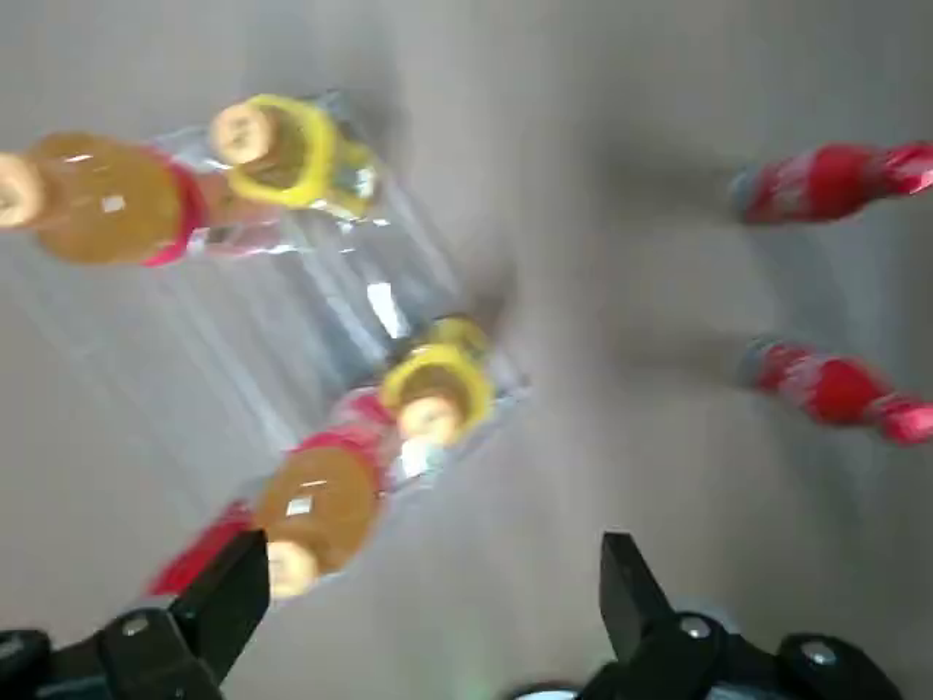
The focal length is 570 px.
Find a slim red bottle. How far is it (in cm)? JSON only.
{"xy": [831, 387], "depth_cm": 40.1}
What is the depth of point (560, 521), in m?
0.56
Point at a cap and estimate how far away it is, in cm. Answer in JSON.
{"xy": [15, 204], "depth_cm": 22.5}
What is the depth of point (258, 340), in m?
0.53
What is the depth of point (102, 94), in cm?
49.6
